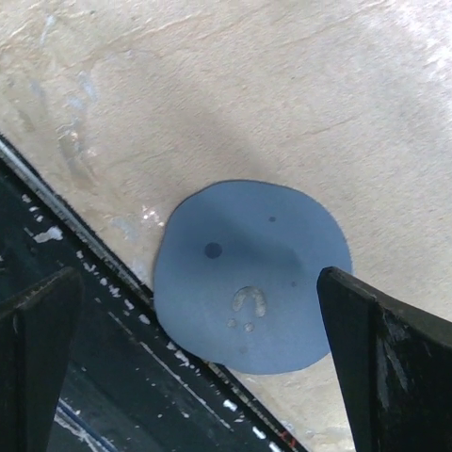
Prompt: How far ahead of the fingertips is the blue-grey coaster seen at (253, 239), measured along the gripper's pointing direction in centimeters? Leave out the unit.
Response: 1.8

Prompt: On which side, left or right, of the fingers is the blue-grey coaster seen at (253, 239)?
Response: right

